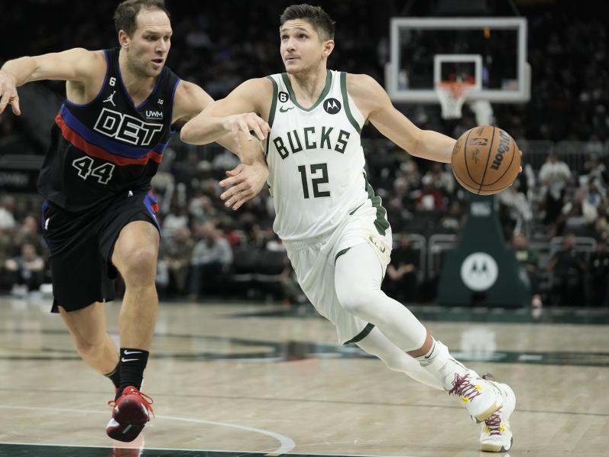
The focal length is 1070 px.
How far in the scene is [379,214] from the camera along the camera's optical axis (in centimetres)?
571

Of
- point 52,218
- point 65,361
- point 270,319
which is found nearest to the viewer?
point 52,218

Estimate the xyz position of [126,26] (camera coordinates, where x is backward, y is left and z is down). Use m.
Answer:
(-5.79, 0.97, -1.10)

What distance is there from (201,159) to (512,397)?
17.6 m

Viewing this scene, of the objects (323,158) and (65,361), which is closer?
(323,158)

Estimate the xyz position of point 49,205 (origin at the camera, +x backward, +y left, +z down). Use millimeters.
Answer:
(-6073, 1454, -133)

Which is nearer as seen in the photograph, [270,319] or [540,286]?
[270,319]

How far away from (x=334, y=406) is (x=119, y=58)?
103 inches

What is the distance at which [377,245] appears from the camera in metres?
5.52

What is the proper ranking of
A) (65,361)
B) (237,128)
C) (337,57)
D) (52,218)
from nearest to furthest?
1. (237,128)
2. (52,218)
3. (65,361)
4. (337,57)

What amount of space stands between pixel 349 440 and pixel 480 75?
37.2 feet

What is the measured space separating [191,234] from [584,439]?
14617 millimetres

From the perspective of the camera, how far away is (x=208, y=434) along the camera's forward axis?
5.79 m

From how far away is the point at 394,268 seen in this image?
58.6ft

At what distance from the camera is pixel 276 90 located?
574cm

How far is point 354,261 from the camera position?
5.32 m

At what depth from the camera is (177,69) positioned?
26.6 meters

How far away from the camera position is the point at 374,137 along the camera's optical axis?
23288 mm

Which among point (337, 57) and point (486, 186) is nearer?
point (486, 186)

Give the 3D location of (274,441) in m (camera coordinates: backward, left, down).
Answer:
(-5.58, 0.16, 1.11)

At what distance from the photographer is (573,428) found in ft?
19.9

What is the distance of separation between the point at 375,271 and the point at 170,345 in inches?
236

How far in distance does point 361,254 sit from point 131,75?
1.63 meters
